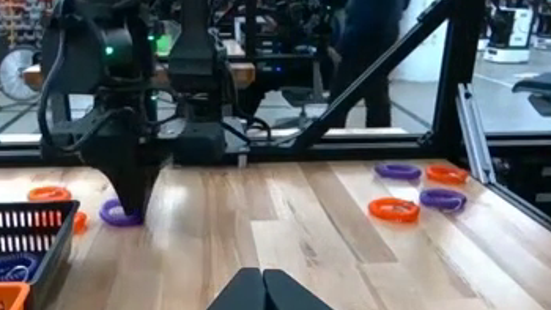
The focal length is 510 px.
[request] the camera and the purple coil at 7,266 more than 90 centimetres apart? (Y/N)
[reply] N
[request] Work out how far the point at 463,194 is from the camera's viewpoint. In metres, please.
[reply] 0.661 metres
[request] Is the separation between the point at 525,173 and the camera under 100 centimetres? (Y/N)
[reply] Y
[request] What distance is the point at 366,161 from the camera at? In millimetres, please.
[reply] 783 millimetres
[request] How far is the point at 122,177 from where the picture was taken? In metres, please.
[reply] 0.501 metres
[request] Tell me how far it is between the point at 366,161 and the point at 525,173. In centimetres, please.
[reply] 26.9 centimetres
